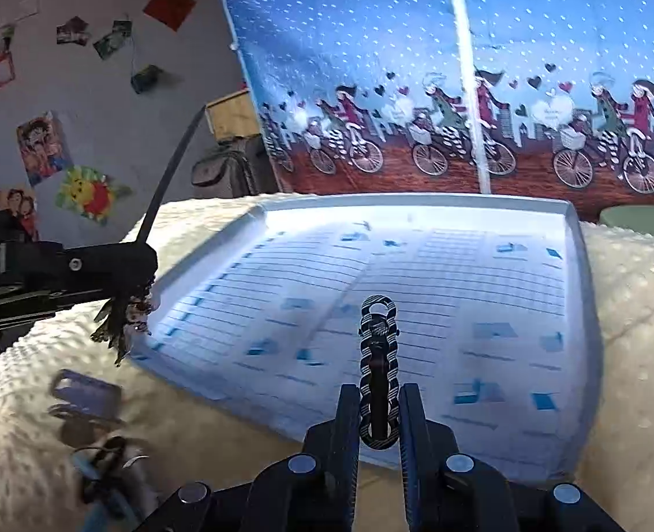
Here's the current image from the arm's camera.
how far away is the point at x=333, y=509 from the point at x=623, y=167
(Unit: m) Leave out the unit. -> 0.861
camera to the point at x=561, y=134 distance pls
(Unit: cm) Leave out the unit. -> 61.6
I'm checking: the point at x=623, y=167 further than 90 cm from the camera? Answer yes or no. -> No.
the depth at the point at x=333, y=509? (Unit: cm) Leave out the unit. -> 6.0
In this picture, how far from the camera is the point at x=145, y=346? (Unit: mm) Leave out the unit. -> 295
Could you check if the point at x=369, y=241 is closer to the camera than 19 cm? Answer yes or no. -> No.
